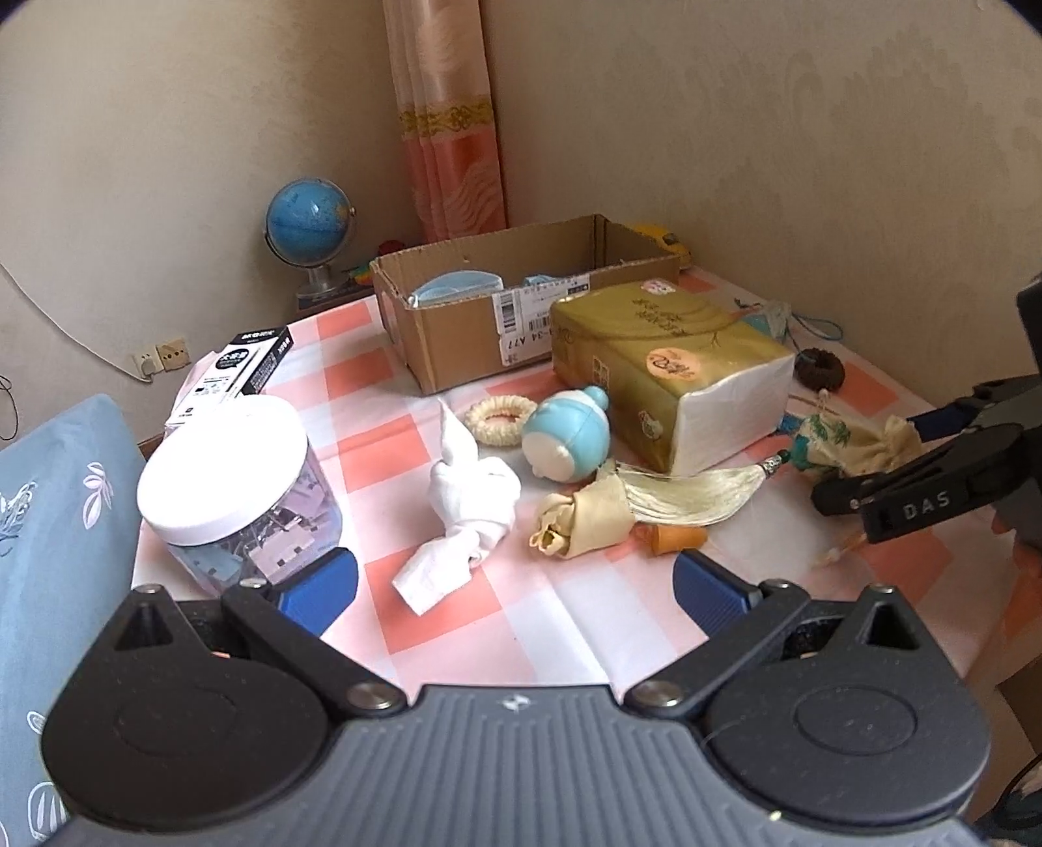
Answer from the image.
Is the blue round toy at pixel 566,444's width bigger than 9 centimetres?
no
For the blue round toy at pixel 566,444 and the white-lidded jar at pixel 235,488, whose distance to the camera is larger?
The blue round toy sits farther back.
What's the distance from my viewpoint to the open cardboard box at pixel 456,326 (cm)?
Close to 31.5 centimetres.
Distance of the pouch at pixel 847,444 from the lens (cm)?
I'd estimate 22.9 centimetres.
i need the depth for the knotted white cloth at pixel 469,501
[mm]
Somewhere near 220 millimetres.
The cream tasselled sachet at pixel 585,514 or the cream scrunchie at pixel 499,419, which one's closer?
The cream tasselled sachet.
